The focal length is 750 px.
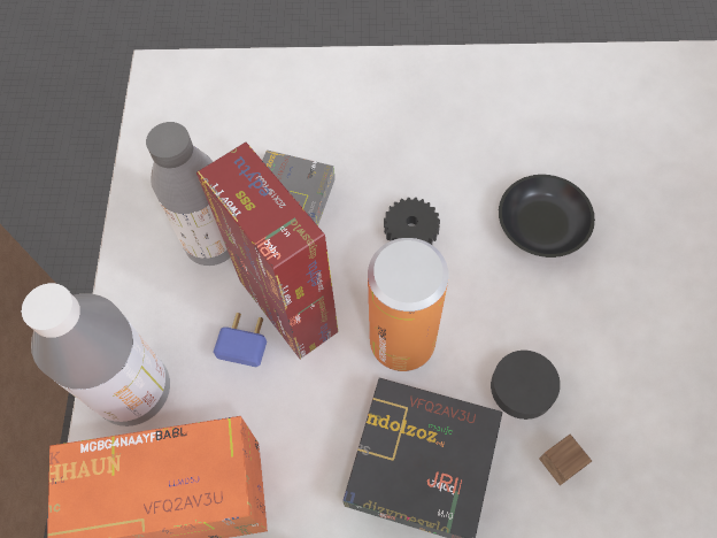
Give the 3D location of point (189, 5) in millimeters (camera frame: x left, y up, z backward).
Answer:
(390, 608, -1726)

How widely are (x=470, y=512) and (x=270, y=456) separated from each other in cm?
15.5

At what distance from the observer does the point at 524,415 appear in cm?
56.8

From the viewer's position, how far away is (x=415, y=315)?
1.597 feet

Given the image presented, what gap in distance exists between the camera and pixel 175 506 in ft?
1.55

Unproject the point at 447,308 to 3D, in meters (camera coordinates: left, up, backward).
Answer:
(-0.074, -0.033, -0.619)

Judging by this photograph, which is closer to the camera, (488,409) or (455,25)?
(488,409)

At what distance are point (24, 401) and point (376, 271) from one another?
88.8 cm

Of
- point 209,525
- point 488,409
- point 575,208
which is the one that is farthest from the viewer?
point 575,208

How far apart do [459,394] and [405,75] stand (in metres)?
0.32

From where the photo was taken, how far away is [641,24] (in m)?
1.67

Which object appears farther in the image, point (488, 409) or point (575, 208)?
point (575, 208)

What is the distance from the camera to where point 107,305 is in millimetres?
492

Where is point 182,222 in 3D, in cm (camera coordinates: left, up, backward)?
(13.5, 3.6, -57.4)

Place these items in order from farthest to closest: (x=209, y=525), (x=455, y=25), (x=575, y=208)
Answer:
1. (x=455, y=25)
2. (x=575, y=208)
3. (x=209, y=525)

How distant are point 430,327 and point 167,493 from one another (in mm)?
205

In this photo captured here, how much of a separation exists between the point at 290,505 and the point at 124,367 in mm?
161

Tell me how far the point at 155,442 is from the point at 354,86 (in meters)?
0.39

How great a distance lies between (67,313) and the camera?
442mm

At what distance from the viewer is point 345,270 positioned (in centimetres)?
63.6

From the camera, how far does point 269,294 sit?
0.53 metres

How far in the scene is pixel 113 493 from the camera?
47.8cm

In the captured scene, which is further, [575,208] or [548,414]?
[575,208]
